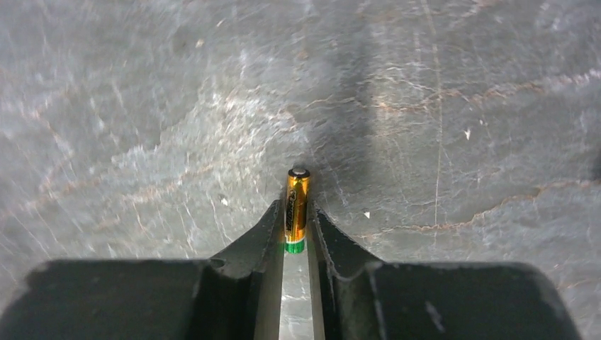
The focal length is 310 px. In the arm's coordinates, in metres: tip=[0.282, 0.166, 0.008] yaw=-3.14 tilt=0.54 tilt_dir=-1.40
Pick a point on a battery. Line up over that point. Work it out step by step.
Battery: pixel (297, 188)
Going straight down, the gripper lands at: (295, 205)
Error right in the picture ≈ 0.001 m
Error up in the picture ≈ 0.010 m
Picture right, in the arm's axes = (cos(yaw), sin(yaw)) = (cos(-3.14), sin(-3.14)) = (-1.000, -0.002)
Picture up, in the arm's axes = (-sin(yaw), cos(yaw)) = (0.002, -1.000)
Move = error right × picture right + error up × picture up = 0.001 × (-1.000, -0.002) + 0.010 × (0.002, -1.000) = (-0.001, -0.010) m
New position = tip + move = (0.282, 0.166) + (-0.001, -0.010) = (0.281, 0.156) m
Distance to move = √((-0.001)² + (-0.010)²) = 0.010 m
Lined up to begin with (within 0.02 m)? 0.010 < 0.02, so yes
